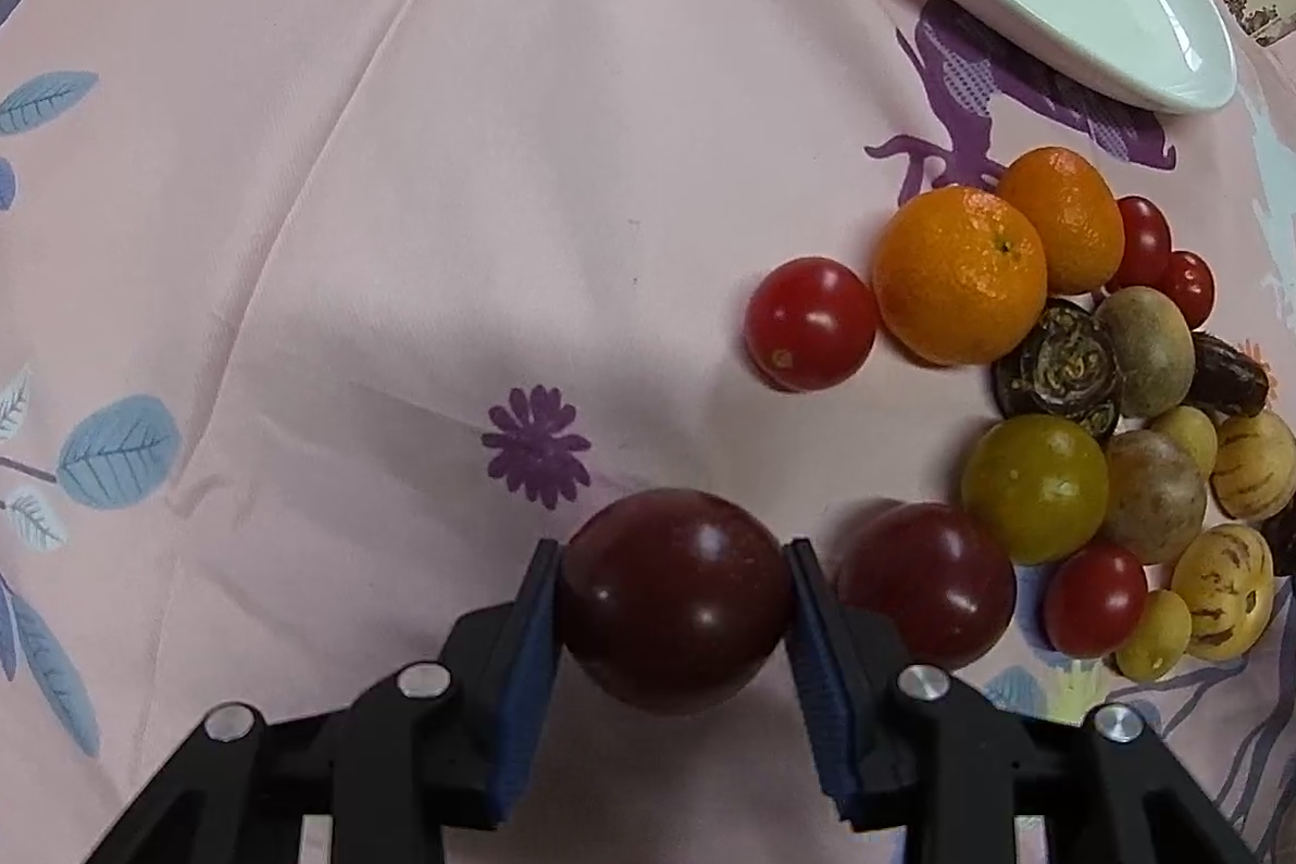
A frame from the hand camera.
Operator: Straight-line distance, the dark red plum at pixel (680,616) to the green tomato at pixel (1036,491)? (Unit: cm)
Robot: Around 9.2 centimeters
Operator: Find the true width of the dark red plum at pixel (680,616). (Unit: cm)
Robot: Around 3.9 centimeters
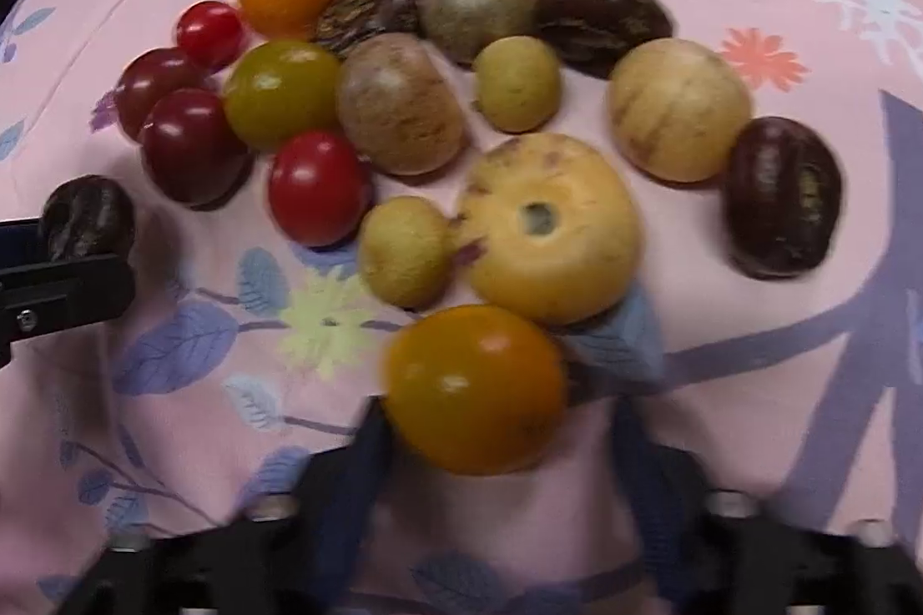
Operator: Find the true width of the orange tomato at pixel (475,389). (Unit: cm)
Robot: Around 4.0 centimeters
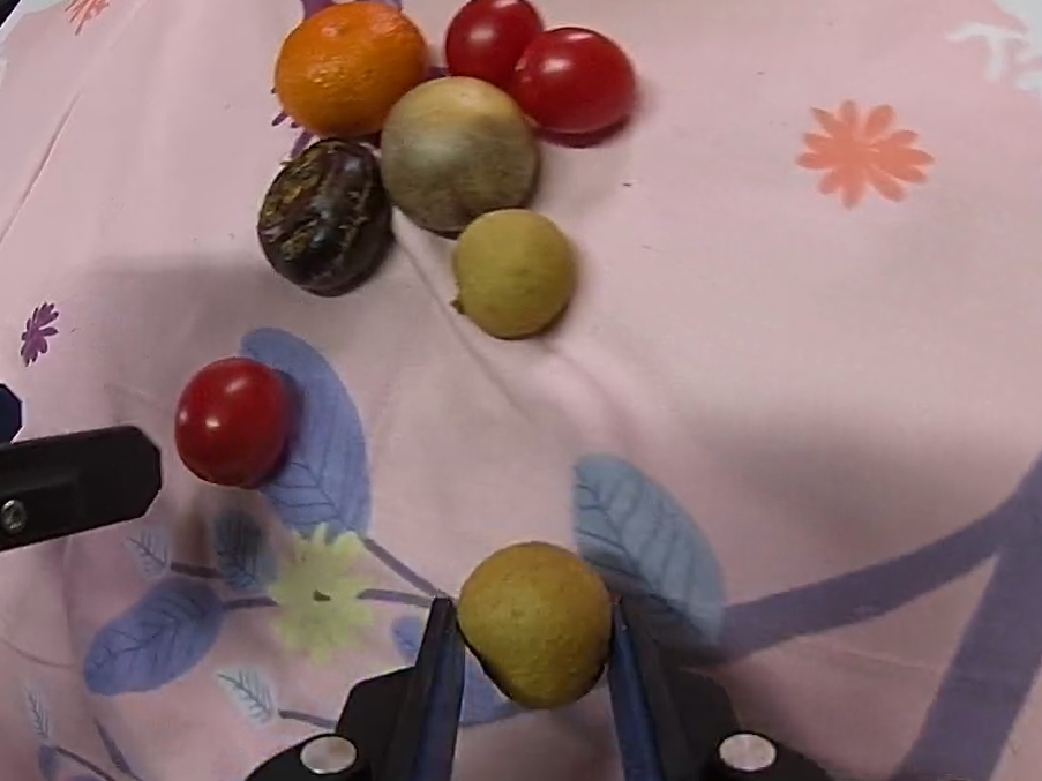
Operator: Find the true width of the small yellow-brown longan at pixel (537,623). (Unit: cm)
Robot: Around 2.5 centimeters
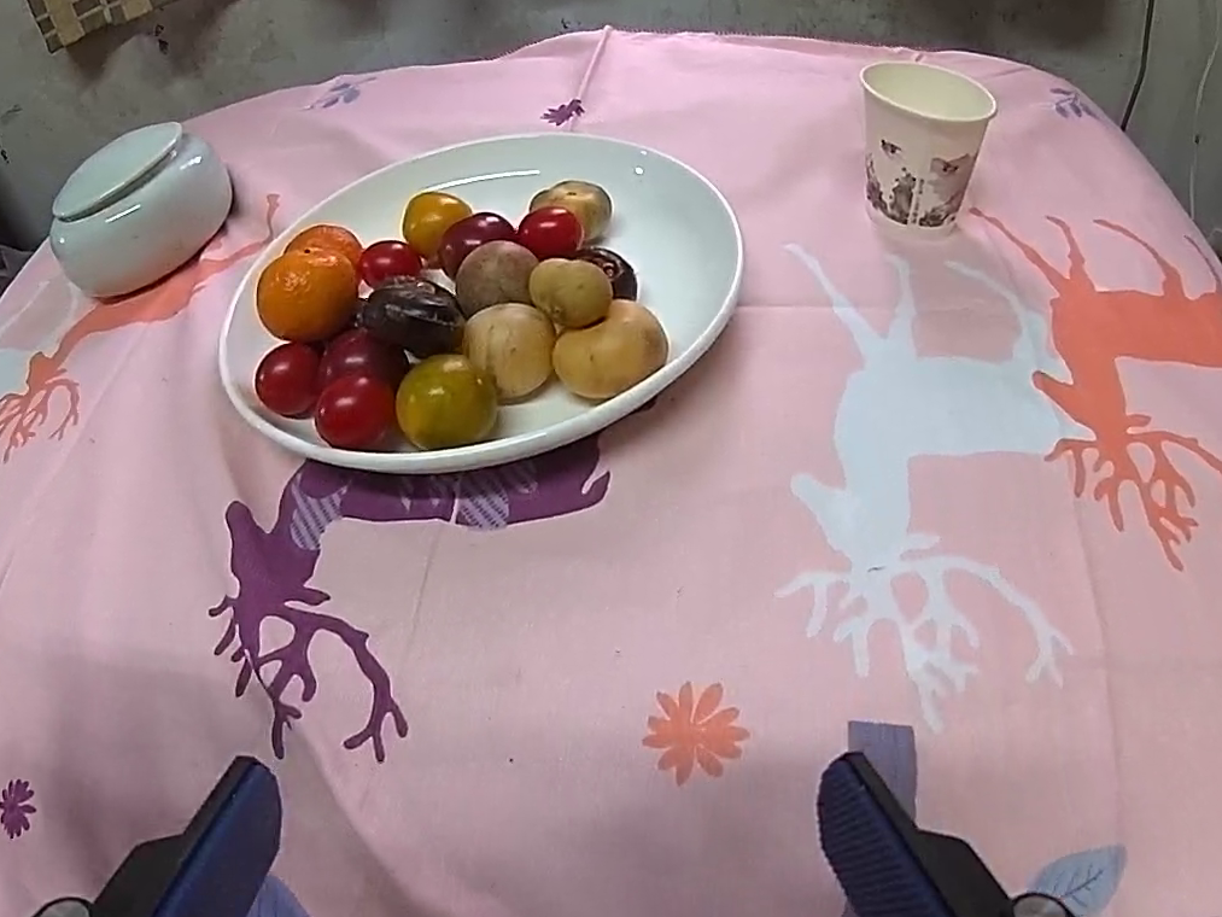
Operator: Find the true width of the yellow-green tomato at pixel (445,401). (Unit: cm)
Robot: Around 3.8 centimeters
